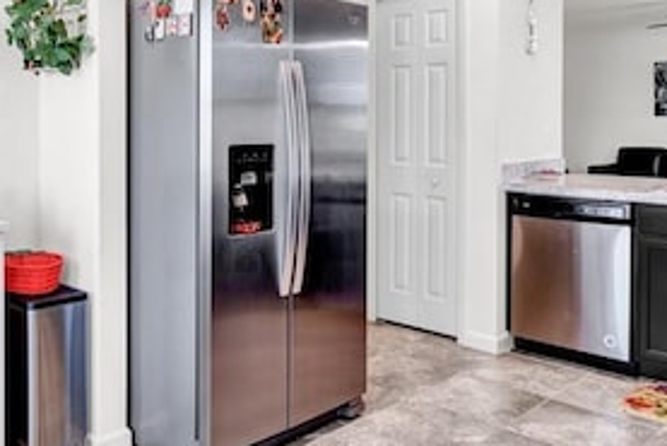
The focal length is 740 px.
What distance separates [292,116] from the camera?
2880 mm

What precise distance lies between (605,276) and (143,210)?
251cm

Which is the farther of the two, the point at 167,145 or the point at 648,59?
the point at 648,59

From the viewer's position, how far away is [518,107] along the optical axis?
4.49 m

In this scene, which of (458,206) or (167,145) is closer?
(167,145)

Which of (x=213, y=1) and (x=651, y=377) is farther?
(x=651, y=377)

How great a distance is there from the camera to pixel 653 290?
158 inches

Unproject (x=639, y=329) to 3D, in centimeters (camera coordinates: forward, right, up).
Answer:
(407, 153, -51)

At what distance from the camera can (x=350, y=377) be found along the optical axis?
11.1 feet

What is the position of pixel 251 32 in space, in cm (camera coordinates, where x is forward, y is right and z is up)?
(269, -31, 72)

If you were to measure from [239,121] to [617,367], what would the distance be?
2.59 m

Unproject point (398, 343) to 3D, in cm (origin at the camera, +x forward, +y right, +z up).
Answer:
(463, 37, -70)

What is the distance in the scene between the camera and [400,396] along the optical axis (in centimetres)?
375

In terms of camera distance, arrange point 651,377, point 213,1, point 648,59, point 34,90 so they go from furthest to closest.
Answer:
1. point 648,59
2. point 651,377
3. point 34,90
4. point 213,1

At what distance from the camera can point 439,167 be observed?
4.63 meters

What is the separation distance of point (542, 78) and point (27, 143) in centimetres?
315

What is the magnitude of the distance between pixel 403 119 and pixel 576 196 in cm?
116

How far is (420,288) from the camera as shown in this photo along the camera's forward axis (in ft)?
15.9

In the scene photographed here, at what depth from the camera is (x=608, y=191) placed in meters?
4.10

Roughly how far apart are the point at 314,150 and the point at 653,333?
2.12 metres

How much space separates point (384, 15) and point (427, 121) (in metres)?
0.76

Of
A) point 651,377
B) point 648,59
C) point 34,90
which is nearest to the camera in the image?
point 34,90

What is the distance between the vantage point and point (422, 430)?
3.36 meters
